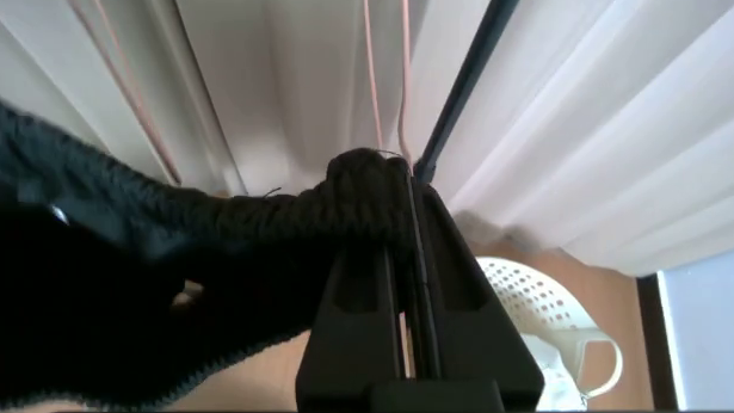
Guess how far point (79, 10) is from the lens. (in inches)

about 25.9 inches

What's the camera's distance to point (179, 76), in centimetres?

about 74.5 centimetres

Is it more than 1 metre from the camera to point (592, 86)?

no

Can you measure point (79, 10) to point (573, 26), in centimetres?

about 80.0 centimetres

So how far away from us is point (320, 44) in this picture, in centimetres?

about 67.5 centimetres

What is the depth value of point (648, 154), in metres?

about 0.796 metres

